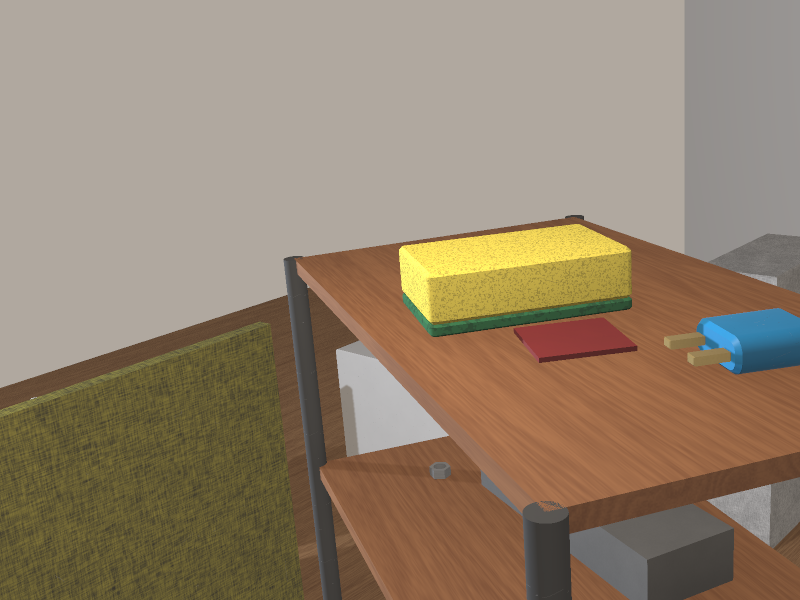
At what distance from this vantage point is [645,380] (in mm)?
394

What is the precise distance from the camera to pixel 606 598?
0.51 m

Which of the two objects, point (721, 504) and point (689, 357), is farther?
point (721, 504)

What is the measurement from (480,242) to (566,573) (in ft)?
0.81

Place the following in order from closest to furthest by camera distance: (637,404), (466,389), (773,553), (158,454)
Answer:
1. (637,404)
2. (466,389)
3. (773,553)
4. (158,454)

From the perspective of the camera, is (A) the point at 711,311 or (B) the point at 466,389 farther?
(A) the point at 711,311

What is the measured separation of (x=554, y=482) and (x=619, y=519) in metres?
0.02

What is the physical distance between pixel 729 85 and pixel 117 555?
5060 mm

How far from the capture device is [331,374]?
4.75m

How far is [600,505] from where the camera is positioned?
0.30 meters

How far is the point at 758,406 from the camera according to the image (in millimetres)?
361

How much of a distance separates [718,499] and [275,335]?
9.867 ft

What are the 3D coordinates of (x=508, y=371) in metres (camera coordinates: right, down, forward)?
(0.047, 0.031, 0.417)

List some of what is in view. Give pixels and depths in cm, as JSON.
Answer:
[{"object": "sponge", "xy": [514, 279], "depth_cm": 47.0}, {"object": "charger", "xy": [744, 341], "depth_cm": 38.6}]

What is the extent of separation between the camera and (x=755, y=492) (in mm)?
2903

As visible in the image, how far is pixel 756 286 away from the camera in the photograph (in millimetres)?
509

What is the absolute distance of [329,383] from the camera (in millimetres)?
4635

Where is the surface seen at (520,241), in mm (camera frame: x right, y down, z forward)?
(64, -31, 511)
